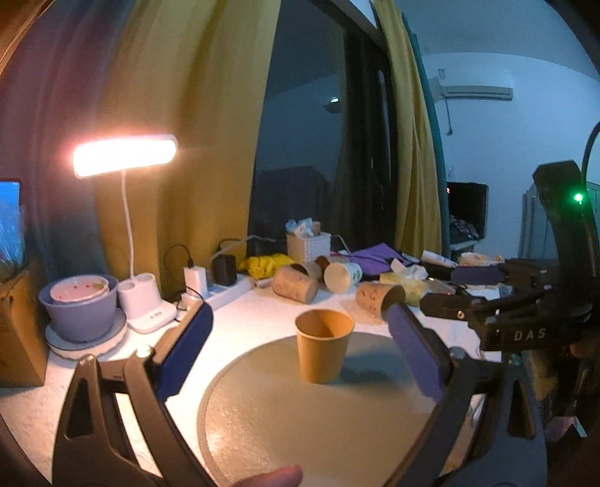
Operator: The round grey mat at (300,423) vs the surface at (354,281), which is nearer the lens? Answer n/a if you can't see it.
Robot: The closer one is the round grey mat at (300,423).
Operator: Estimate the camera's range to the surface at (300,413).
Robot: 19.7 centimeters, roughly.
